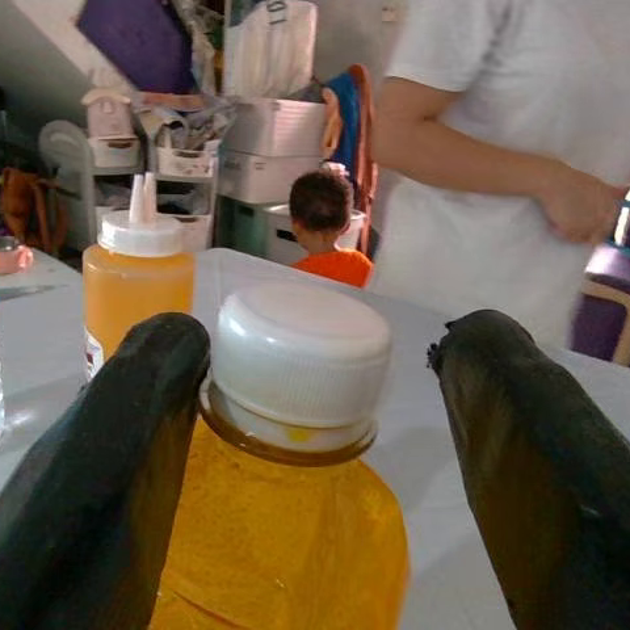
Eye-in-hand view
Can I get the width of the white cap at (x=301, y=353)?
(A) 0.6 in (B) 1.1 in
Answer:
B
